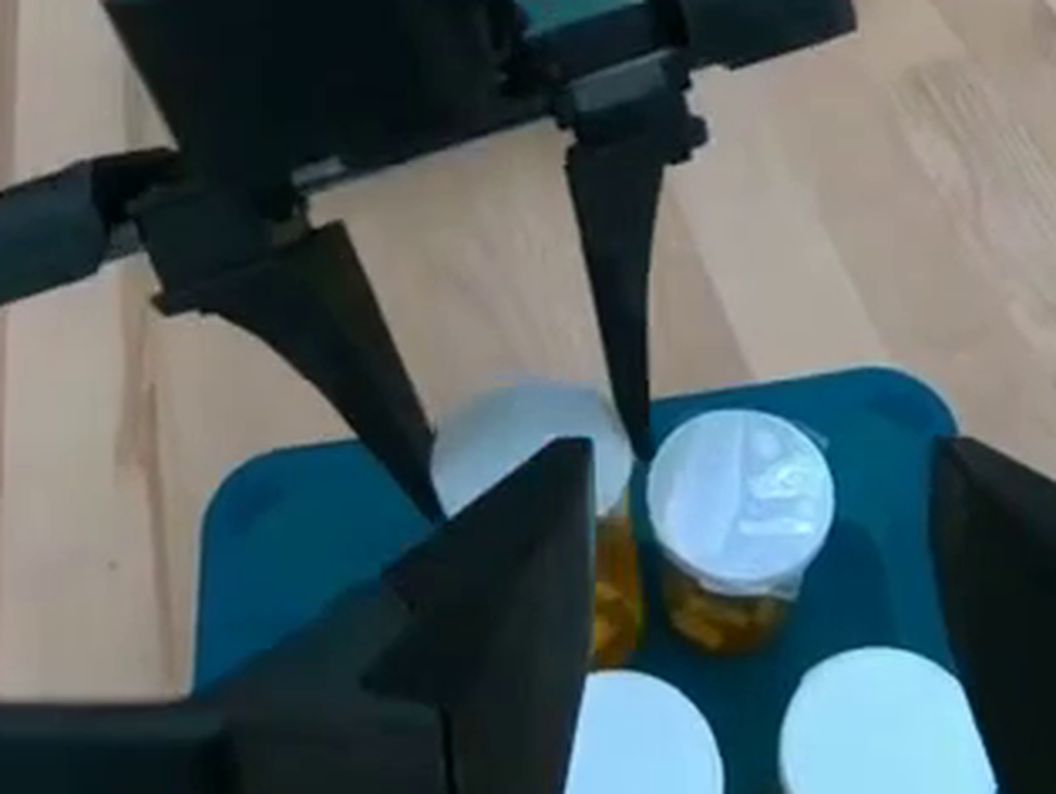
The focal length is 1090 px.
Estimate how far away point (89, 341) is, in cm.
36.2
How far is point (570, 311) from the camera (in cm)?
37.1
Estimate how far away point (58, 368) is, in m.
0.355
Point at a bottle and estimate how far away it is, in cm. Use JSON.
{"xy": [741, 489], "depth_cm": 25.9}
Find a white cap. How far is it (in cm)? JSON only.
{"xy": [886, 772], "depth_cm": 22.2}
